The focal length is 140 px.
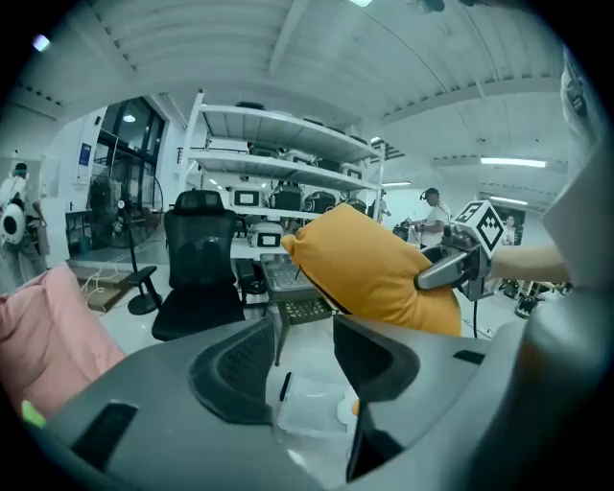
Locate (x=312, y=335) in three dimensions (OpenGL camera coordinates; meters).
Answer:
(0.075, -0.797, -1.177)

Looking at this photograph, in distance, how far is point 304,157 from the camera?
54.19 inches

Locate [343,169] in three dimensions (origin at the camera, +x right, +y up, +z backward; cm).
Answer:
(44.2, 85.4, -146.0)

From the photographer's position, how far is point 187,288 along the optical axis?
2.691ft

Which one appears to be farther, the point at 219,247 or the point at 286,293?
the point at 219,247

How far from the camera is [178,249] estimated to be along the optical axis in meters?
0.789

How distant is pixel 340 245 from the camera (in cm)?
20.2

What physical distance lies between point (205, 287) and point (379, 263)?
43.17 inches

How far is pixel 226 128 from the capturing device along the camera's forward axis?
3.605 feet

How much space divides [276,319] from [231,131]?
1952 mm

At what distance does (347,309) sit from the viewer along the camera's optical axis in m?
0.198

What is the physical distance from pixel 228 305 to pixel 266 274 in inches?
11.64

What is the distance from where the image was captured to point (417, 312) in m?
0.163

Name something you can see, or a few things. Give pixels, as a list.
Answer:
- clear bin [312,408]

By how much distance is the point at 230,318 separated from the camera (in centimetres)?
66.5

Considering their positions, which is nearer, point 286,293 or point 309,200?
point 286,293

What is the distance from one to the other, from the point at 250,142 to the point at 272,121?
543mm

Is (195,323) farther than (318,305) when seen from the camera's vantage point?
No
